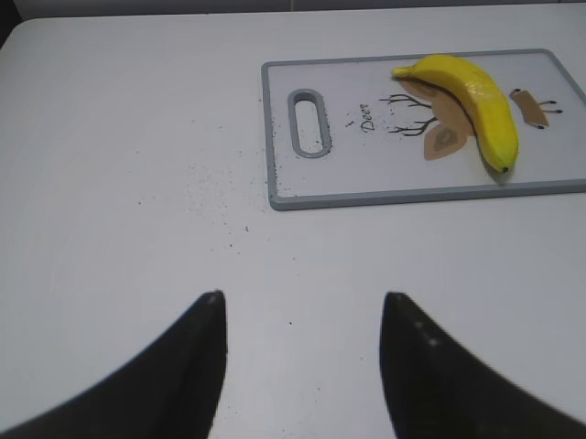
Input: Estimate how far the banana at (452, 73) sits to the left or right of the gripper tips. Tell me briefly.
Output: Best guess: 16.4 cm to the right.
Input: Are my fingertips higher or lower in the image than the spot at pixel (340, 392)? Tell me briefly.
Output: In the image, the fingertips appear higher than the spot at pixel (340, 392).
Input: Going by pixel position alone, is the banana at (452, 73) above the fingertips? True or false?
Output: True.
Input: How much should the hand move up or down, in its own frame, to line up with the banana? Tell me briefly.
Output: That's 3.6 cm up, gripper frame.
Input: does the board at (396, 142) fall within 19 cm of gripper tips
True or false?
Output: false
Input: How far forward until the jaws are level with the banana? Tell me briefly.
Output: It's 40.3 cm.
